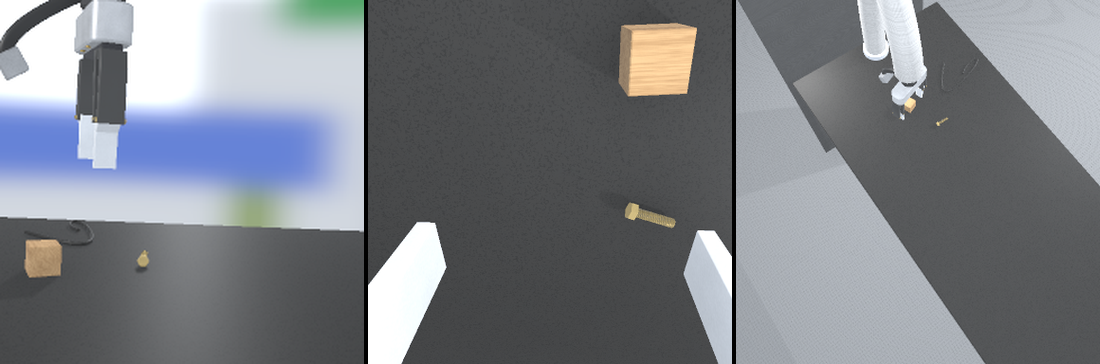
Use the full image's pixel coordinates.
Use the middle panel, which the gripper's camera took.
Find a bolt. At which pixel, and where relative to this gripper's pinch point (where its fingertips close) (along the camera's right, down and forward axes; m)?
(648, 215), offset (0.072, 0.004, 0.135)

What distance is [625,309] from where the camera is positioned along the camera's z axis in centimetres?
31.3

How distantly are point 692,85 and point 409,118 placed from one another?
189 mm

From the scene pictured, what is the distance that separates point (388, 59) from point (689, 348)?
403 mm

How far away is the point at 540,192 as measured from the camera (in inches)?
9.51

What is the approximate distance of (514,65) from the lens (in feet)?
0.64

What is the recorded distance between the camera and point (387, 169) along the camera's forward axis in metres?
0.23

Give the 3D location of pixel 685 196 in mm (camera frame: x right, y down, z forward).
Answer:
(109, 12, 240)

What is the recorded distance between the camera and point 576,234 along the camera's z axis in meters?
0.26

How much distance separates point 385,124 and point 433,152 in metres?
0.03

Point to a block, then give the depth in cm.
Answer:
(656, 59), 15.8 cm

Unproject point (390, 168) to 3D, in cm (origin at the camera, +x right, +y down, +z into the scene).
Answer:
(-11.6, -1.0, 23.4)

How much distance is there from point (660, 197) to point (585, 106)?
0.10m

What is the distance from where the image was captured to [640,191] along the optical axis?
0.783ft

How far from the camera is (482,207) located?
0.25 meters

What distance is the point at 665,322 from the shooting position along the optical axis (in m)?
0.32
